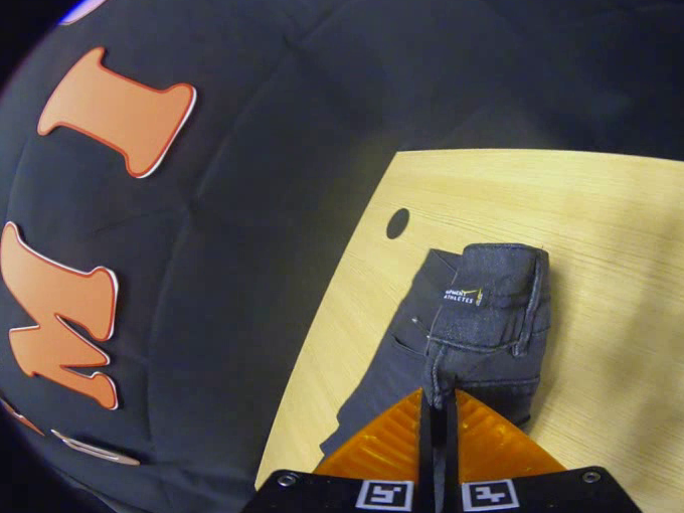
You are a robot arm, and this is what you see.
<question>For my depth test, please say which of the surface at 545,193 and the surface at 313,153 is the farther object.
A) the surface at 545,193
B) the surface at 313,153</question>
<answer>B</answer>
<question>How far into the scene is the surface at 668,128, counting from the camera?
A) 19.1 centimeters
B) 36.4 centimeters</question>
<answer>B</answer>
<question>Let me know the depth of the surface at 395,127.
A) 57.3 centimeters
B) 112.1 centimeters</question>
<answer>A</answer>
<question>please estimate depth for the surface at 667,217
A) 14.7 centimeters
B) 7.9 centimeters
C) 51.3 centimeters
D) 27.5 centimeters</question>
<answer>A</answer>
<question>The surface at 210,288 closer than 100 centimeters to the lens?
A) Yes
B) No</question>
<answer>A</answer>
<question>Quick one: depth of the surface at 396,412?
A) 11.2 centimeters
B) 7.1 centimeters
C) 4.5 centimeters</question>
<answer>A</answer>
